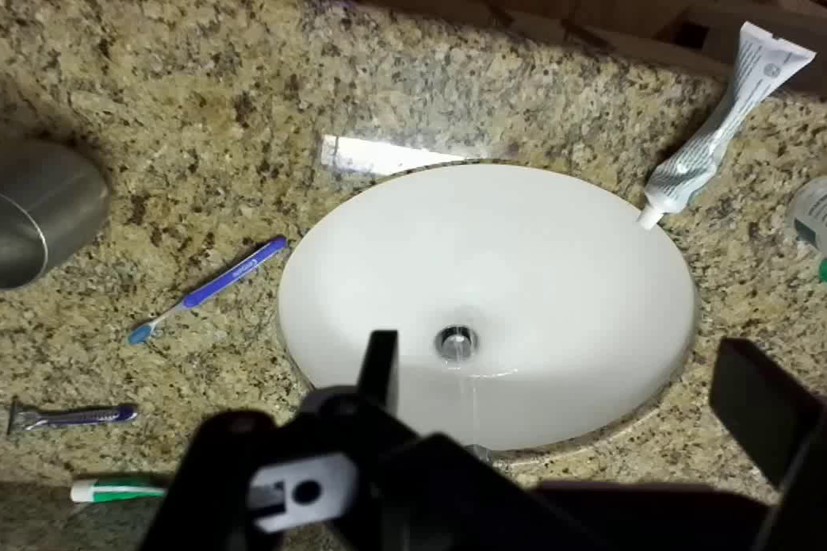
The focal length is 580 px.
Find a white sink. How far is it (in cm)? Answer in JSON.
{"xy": [487, 239], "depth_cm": 52.0}
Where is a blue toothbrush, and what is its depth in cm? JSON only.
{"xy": [233, 273], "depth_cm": 51.0}
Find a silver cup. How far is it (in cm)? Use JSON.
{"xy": [74, 194], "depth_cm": 42.6}
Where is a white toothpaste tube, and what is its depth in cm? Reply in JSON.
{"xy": [719, 131], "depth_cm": 44.8}
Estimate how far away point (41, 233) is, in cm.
38.8
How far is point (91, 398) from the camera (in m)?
0.591
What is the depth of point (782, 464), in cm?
12.8
